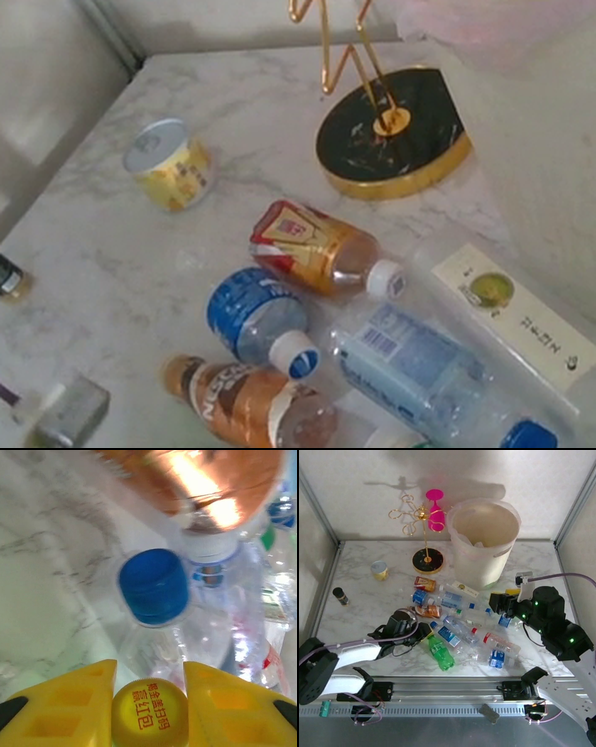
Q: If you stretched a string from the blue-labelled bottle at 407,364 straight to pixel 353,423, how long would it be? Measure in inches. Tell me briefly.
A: That's roughly 3.2 in.
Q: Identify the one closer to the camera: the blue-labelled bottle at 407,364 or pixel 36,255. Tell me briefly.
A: the blue-labelled bottle at 407,364
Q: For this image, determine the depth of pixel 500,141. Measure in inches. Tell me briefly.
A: Estimated at 13.1 in.
